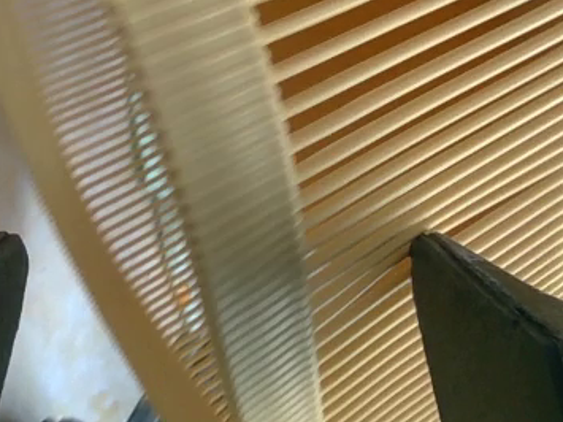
### Is it point [211, 184] or point [544, 237] that's farther from the camera?
point [544, 237]

### Taking depth into account, what's the distance between point [517, 351] and point [346, 97] (cm)? A rough figure will do. Number only.
5

### Please compute the straight-line distance between point [311, 72] and point [211, 184]. [cm] A rough figure will do. Number only.
2

### How much distance lies between point [544, 237] and point [233, 89], point to point (cm)? A rough figure will do. Number only.
10

### What's the z-distance of point [517, 351] from the camera (cm)? A rough figure will do. Number only.
10

### What's the camera's distance to point [311, 72] (cm)? A rough figure will do. Number only.
10

### Looking at this photo, what's the depth of point [233, 89] (cm)? A rough figure will do. Number only.
10

### Depth of point [346, 97] from the viewer (cm)? A rough figure will do. Number only.
11

